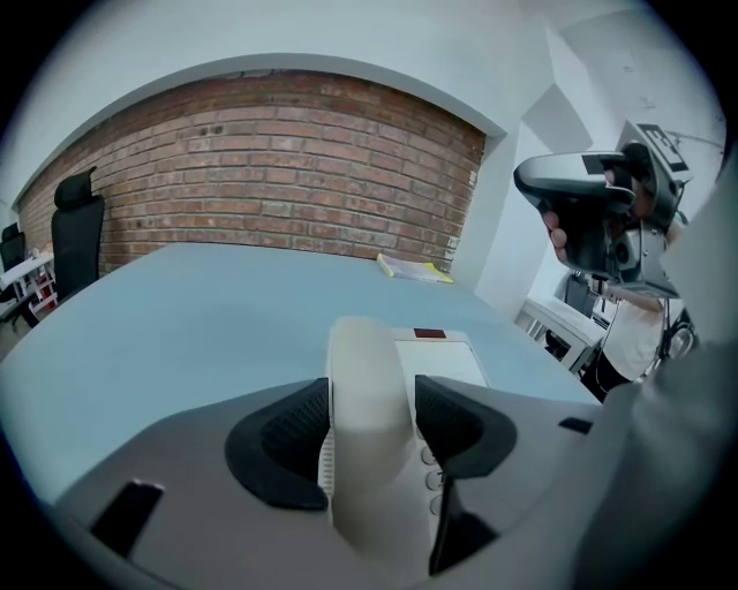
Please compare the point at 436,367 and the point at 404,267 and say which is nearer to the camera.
the point at 436,367
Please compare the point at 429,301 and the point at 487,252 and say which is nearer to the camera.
the point at 429,301
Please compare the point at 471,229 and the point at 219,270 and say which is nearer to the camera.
the point at 219,270
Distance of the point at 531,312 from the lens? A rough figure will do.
72 centimetres
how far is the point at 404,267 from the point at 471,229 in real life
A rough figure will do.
37 centimetres
